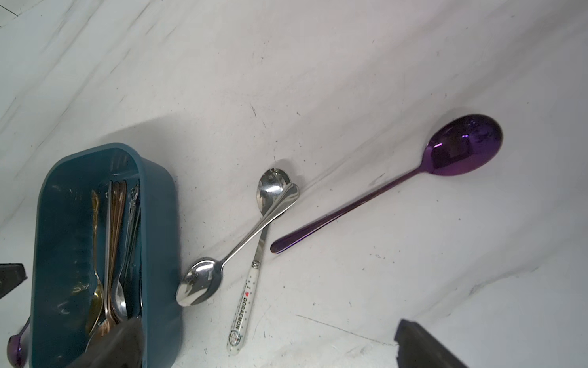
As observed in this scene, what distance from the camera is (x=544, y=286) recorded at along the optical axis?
0.212m

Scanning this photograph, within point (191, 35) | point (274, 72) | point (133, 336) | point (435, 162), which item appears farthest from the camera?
point (191, 35)

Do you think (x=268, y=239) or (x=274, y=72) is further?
(x=274, y=72)

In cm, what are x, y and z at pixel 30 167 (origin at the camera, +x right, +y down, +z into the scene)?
(-43.6, -2.6, 39.6)

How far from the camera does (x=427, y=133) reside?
246mm

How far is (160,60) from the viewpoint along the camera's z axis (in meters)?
0.345

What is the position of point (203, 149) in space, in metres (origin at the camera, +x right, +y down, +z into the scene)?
(-0.109, -0.038, 0.307)

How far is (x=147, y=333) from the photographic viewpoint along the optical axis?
8.71 inches

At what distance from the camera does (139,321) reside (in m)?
0.089

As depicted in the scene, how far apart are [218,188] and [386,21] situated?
9.20 inches

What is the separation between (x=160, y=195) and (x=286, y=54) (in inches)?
7.80

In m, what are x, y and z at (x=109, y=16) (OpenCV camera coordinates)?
(-0.290, -0.245, 0.388)

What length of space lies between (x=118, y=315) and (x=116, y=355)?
283 mm

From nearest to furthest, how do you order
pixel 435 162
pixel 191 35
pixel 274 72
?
pixel 435 162, pixel 274 72, pixel 191 35

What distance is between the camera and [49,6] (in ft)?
1.444

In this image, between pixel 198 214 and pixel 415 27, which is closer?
pixel 415 27

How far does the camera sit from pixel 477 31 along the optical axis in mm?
247

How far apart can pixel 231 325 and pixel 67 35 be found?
511mm

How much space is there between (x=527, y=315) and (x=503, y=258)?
0.126 ft

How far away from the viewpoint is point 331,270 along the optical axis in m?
0.251

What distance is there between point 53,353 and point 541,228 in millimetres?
477

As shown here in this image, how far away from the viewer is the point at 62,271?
29.1 centimetres

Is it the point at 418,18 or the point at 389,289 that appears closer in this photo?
the point at 389,289
